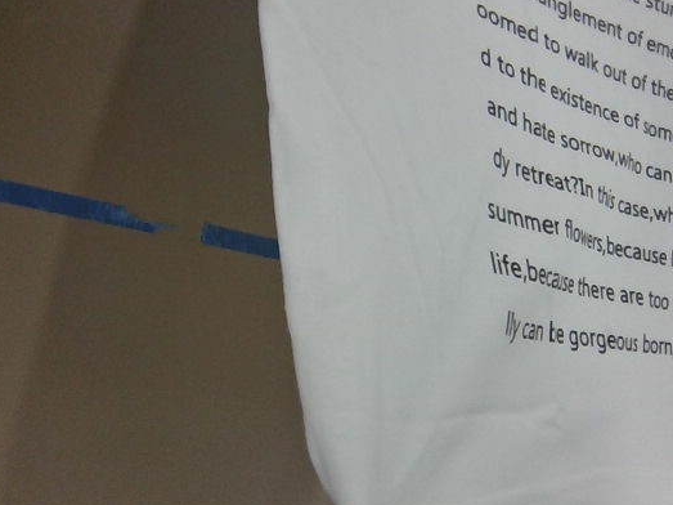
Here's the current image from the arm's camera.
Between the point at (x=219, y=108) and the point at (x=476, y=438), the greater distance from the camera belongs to the point at (x=219, y=108).
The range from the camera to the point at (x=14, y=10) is 247 millimeters.
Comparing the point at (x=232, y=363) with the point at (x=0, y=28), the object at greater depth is the point at (x=232, y=363).
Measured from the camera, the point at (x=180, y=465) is 292 millimeters away.
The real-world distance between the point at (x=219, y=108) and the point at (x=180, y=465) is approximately 173 millimeters.
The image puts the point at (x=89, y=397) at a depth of 277 millimeters.
